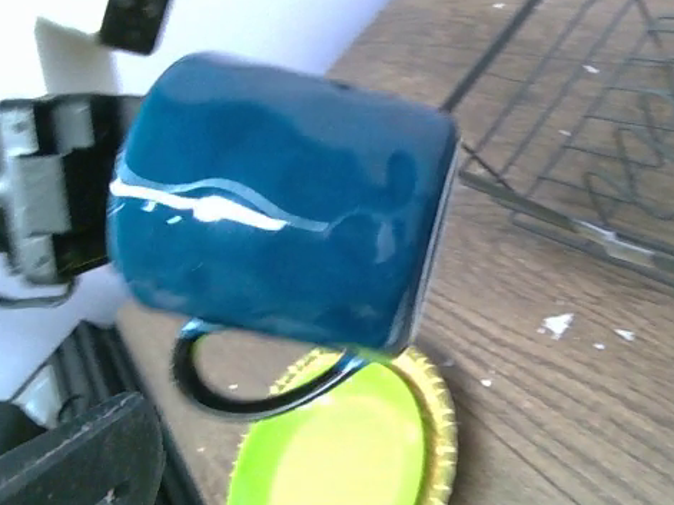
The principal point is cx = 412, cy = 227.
Question: What is the camera-relative position of the dark blue mug, in inches, with the axes x right, y down, z forward?
Answer: (-1.3, -0.3, 5.6)

